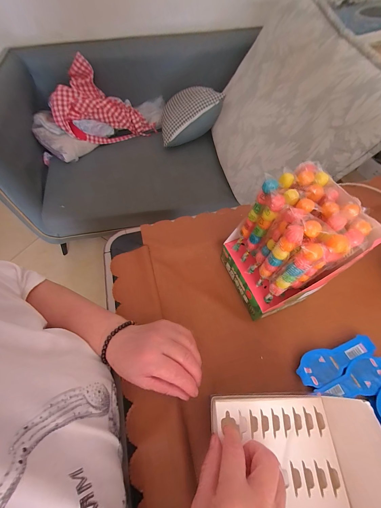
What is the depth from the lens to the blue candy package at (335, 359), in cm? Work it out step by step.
Edge pixels: (300, 378), (369, 338)
Real size across the line of sight ≈ 11.8 cm
Size in the image = sqrt((369 - 300)^2 + (378 - 338)^2) = 80 px
Focal length ≈ 220 px
Distance from the camera = focal length * real size / size in the image = 220 * 11.8 / 80 = 32.5 cm
